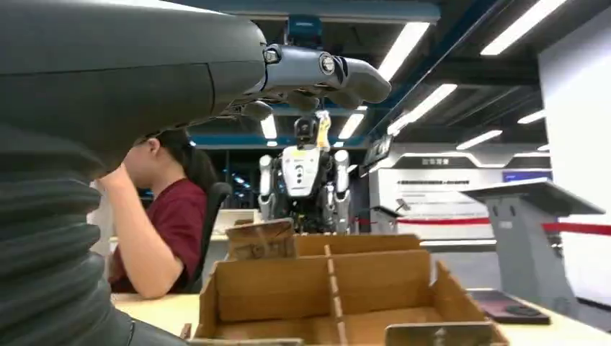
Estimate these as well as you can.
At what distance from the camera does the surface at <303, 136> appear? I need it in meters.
2.13 meters

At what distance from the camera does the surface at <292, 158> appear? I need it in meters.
2.02 meters

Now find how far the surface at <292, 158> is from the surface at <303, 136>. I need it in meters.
0.20 meters

